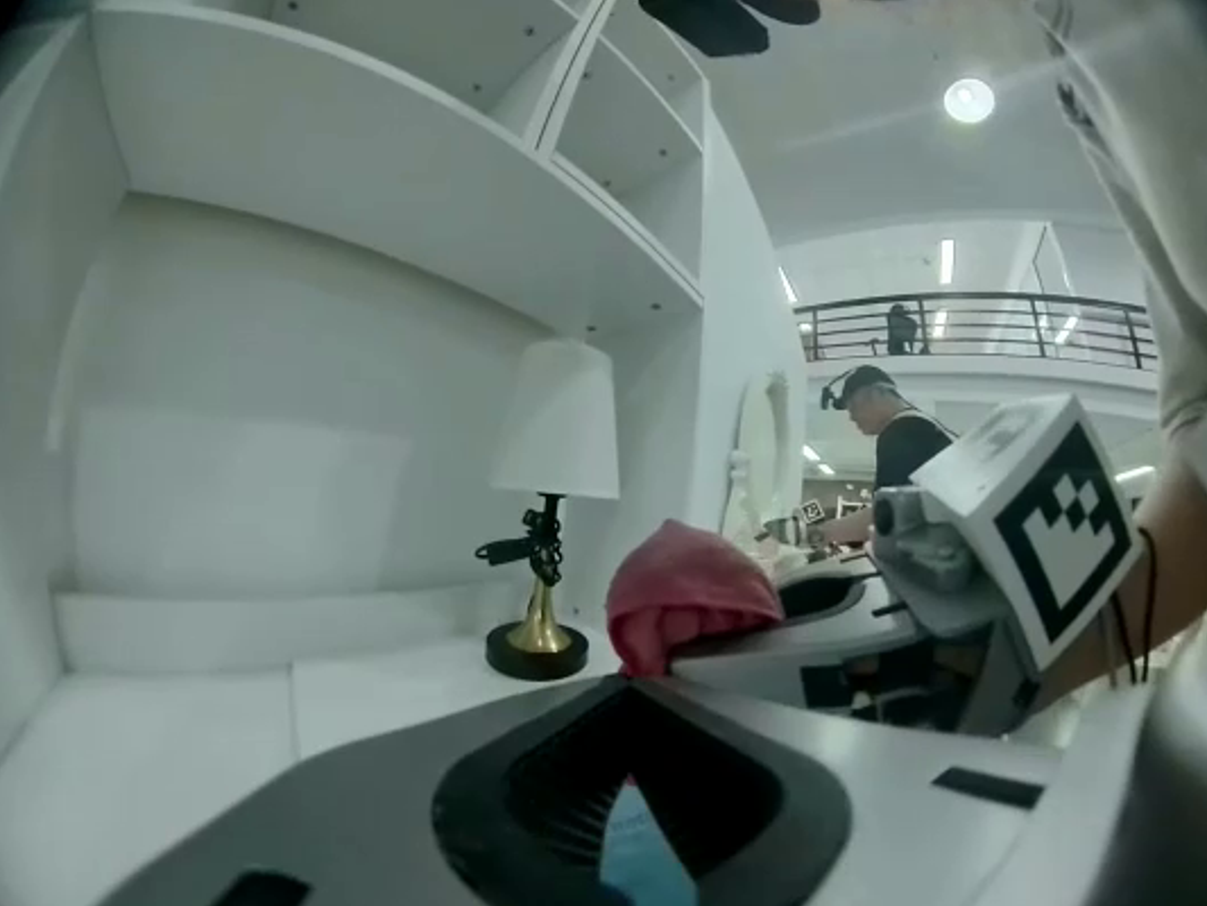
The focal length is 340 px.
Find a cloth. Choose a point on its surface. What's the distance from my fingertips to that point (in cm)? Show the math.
Where the fingertips would meet: at (646, 662), depth ≈ 11.0 cm
Cloth: at (685, 587), depth ≈ 13.1 cm
Forward = object depth − fingertip depth = 13.1 − 11.0 = 2.1 cm
Right of the fingertips ≈ 1.6 cm
Down from the fingertips ≈ -2.1 cm
Straight-line distance = √(forward² + right² + down²) = √(2.1² + 1.6² + (-2.1)²) = 3.4 cm
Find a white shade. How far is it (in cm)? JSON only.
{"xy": [560, 433], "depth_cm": 34.1}
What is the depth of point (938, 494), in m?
0.10
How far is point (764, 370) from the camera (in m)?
1.32
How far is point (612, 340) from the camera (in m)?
0.53
